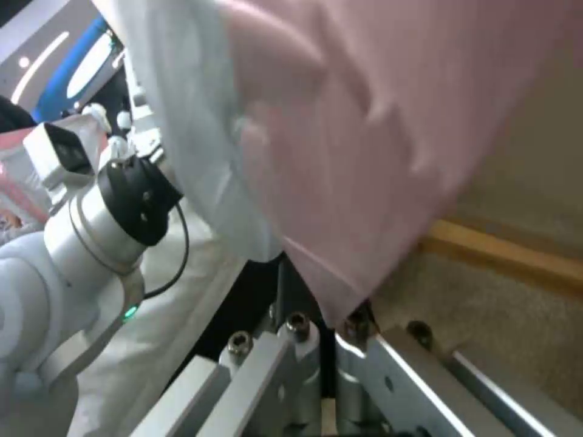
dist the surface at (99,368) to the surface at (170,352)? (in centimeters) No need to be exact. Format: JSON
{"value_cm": 10}
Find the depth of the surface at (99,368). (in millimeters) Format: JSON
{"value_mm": 446}
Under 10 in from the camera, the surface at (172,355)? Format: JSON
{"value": false}
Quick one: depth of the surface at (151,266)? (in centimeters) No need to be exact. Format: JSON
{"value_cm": 48}
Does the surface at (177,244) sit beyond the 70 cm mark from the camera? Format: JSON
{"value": false}
